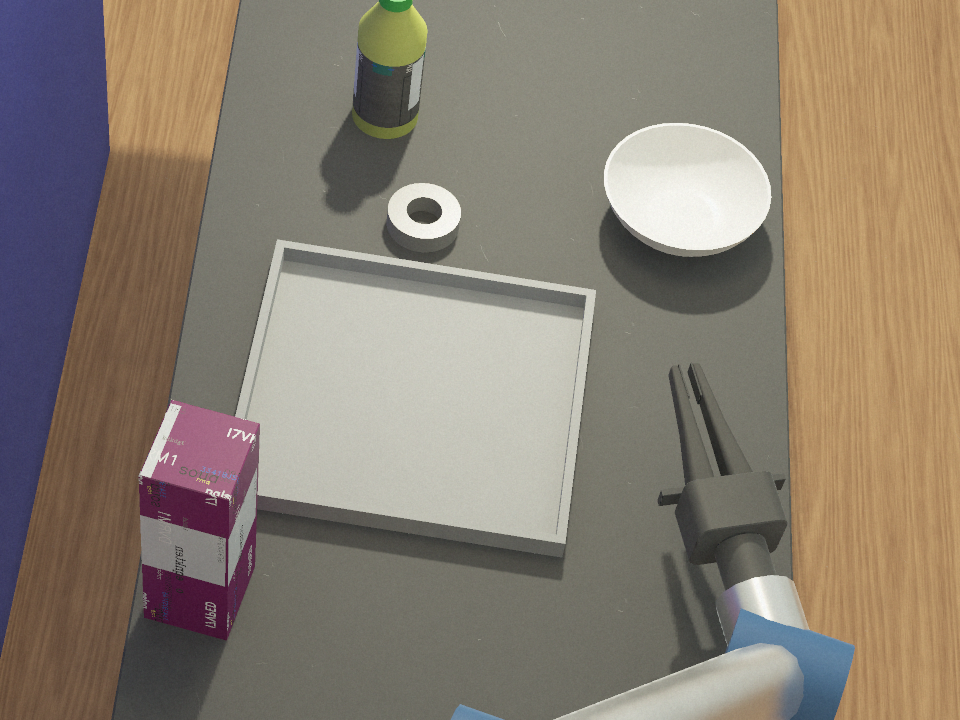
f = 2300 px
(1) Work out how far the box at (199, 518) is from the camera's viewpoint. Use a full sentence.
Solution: From where the picture was taken, the box at (199, 518) is about 166 cm away.
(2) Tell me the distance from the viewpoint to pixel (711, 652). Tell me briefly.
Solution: The distance between the lens and pixel (711, 652) is 183 cm.
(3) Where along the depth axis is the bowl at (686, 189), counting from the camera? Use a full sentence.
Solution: Looking through the camera, the bowl at (686, 189) is about 212 cm away.
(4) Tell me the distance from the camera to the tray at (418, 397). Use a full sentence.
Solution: Along the camera's viewing axis, the tray at (418, 397) is 195 cm out.
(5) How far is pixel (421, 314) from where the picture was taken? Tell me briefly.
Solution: The distance between the lens and pixel (421, 314) is 200 cm.
